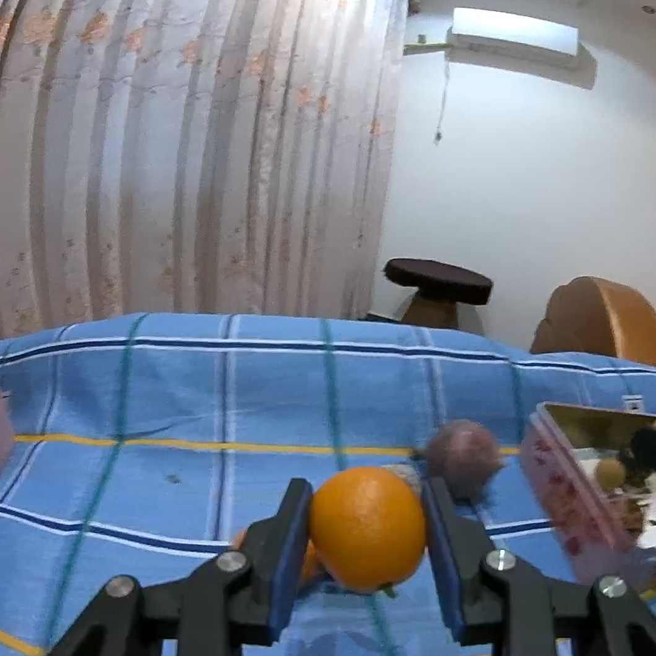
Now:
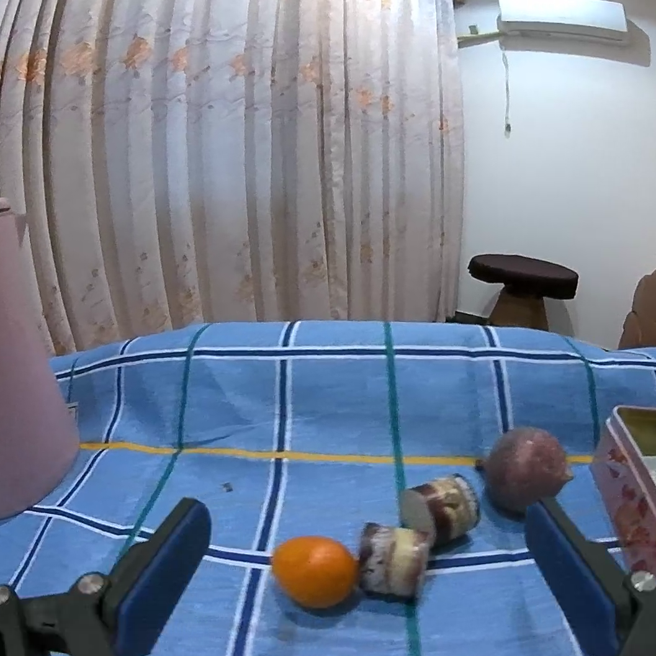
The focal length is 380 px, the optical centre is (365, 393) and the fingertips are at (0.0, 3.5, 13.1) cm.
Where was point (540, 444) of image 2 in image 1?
[476, 435]
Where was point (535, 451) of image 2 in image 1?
[472, 441]
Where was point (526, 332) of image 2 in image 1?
[455, 333]
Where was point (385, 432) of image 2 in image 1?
[324, 424]
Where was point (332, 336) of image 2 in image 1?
[273, 330]
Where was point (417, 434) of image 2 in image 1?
[356, 426]
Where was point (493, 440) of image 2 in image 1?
[427, 432]
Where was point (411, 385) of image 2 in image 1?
[351, 380]
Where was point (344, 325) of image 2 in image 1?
[284, 320]
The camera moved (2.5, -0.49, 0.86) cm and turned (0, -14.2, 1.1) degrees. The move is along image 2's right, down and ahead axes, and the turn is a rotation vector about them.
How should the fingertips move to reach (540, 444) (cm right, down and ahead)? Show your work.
Same point in image 1: (476, 435)
Lens distortion: too large to triangulate
Estimated depth ≈ 19.3 cm
Right of the camera ≈ 9.6 cm
Down from the camera ≈ 2.8 cm
From the fingertips = (right, down, depth) − fingertips = (9.6, 2.8, 19.3) − (0.0, 3.5, 13.1) = (9.6, -0.7, 6.2) cm
Between the fingers? no
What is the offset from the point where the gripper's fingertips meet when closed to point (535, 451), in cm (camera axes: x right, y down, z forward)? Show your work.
Same point in image 1: (472, 441)
Lens distortion: too large to triangulate
Estimated depth ≈ 19.1 cm
Right of the camera ≈ 9.2 cm
Down from the camera ≈ 3.2 cm
From the fingertips = (right, down, depth) − fingertips = (9.2, 3.2, 19.1) − (0.0, 3.5, 13.1) = (9.2, -0.3, 6.0) cm
Between the fingers? no
